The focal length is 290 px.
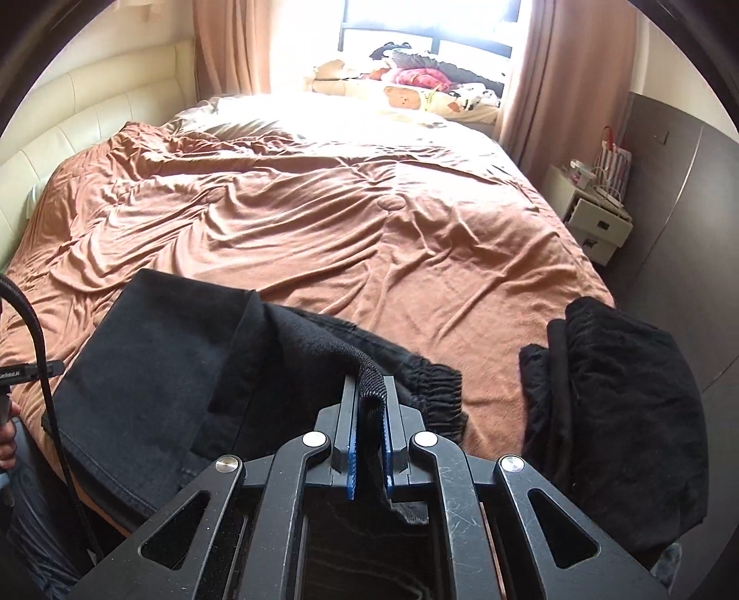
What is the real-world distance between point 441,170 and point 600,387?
2.108 ft

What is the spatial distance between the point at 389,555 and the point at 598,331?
266mm

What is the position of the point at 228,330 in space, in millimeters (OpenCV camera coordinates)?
(-139, 11, 276)

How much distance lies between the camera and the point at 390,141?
780mm

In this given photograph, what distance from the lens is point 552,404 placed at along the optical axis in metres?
0.25

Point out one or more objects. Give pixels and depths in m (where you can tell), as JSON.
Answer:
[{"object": "dark wardrobe", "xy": [679, 231]}, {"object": "brown blanket", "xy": [324, 208], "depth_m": 0.479}, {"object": "elastic waistband", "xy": [434, 383], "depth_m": 0.239}, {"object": "white nightstand", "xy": [591, 217], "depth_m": 1.029}]

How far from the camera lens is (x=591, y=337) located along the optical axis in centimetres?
22.1

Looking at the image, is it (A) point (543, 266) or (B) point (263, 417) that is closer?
(B) point (263, 417)

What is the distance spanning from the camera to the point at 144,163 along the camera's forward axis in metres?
0.61

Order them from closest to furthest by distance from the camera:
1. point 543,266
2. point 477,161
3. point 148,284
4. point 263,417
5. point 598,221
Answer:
point 263,417 → point 148,284 → point 543,266 → point 477,161 → point 598,221

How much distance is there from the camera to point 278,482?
2.42 inches

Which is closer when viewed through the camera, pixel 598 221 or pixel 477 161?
pixel 477 161

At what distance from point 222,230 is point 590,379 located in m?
0.55

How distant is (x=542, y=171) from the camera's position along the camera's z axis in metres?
1.22

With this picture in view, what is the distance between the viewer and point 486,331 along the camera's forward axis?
34.9cm

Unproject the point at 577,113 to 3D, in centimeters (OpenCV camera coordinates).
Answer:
(111.2, -108.4, 95.0)

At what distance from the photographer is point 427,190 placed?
53.7cm

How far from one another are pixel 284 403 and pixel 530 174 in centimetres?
162.9
